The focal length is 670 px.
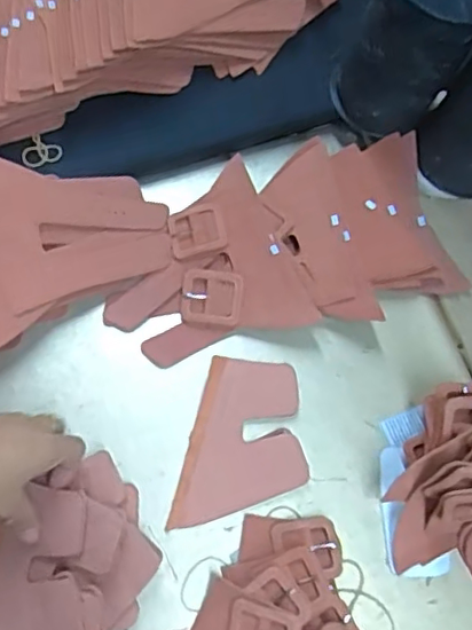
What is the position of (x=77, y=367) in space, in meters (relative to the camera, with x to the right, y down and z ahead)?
(-0.137, 0.045, 0.576)

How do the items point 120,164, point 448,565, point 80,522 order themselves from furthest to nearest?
point 120,164 → point 448,565 → point 80,522

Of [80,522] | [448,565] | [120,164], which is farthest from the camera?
[120,164]

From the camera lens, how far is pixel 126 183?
1.989ft

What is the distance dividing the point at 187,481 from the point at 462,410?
22.6 centimetres

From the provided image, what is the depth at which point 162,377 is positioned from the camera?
58.3 centimetres

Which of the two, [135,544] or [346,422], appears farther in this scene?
[346,422]

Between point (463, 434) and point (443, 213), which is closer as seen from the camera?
point (463, 434)

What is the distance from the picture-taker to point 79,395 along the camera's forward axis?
57.0 cm

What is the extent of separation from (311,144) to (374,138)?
65 millimetres

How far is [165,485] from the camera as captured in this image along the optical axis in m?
0.56

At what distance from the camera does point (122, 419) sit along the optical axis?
0.57 metres

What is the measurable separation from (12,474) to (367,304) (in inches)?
12.54

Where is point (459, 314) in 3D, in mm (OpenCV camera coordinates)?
(205, -1, 628)

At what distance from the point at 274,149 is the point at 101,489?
35.9 centimetres

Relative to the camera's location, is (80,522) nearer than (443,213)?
Yes

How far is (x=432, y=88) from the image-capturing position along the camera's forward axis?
1.918 ft

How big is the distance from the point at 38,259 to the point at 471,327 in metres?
0.39

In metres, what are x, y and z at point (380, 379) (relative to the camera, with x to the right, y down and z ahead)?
(0.127, 0.057, 0.600)

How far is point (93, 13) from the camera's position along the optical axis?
0.57 meters

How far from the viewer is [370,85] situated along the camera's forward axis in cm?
58.3

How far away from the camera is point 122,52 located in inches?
21.81

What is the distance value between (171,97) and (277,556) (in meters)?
0.41
